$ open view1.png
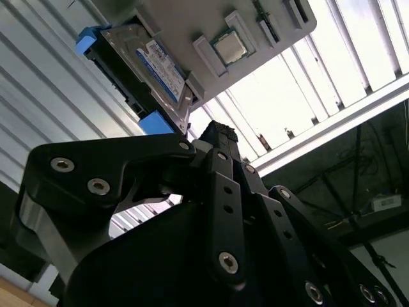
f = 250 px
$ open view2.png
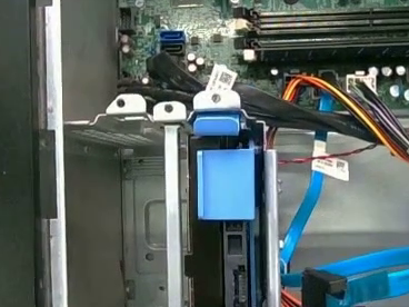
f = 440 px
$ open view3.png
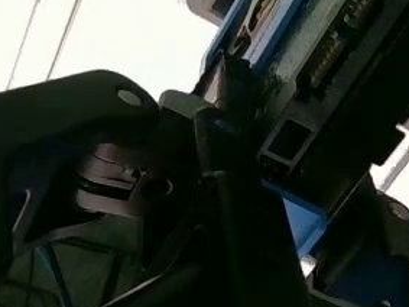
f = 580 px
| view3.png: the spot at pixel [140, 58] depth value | 0.40 m |
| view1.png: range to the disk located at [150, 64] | 0.23 m |
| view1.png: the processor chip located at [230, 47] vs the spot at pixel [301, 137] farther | the spot at pixel [301, 137] |
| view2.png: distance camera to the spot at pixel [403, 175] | 0.31 m |
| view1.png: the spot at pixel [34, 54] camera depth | 0.34 m |
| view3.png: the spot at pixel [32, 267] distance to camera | 1.56 m |
